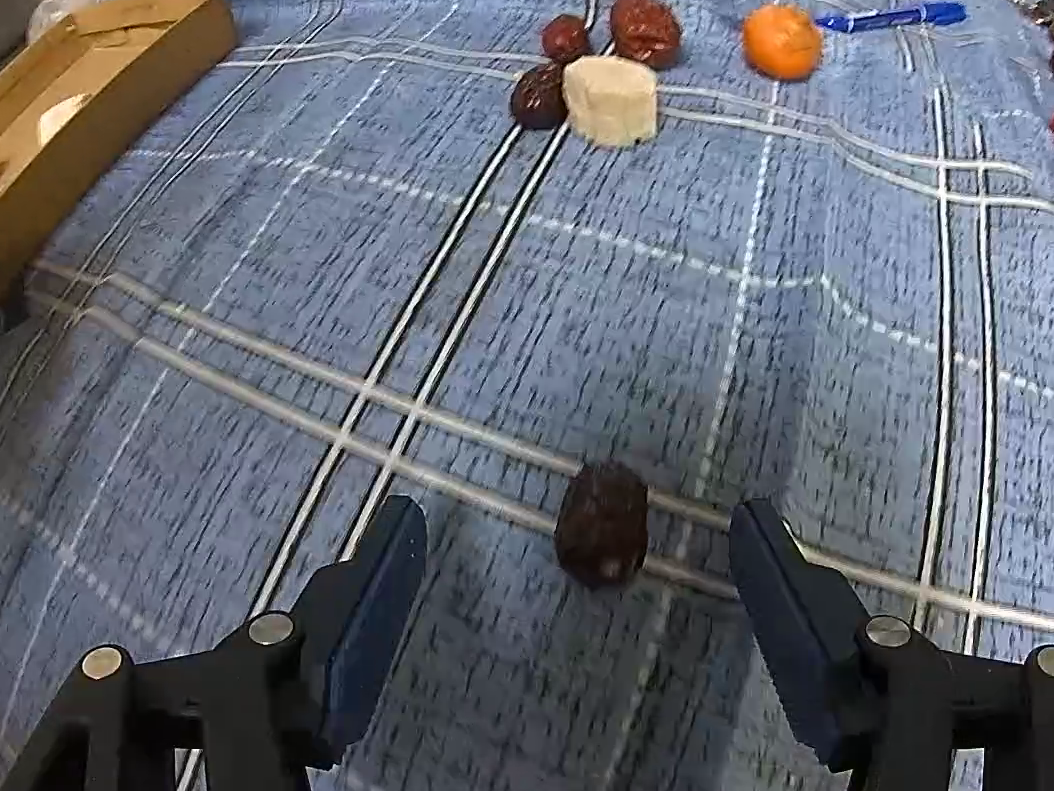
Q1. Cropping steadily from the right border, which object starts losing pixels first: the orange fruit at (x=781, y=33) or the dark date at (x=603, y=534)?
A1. the orange fruit

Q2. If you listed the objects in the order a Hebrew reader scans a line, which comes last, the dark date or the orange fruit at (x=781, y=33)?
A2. the dark date

